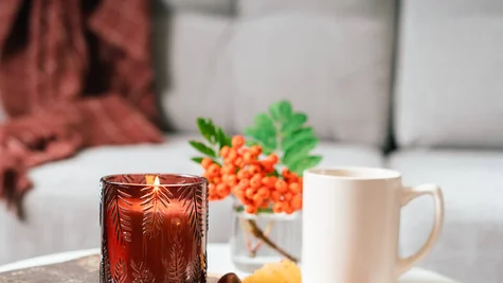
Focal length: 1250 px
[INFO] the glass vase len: 7 centimeters
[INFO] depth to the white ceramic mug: 104 centimeters
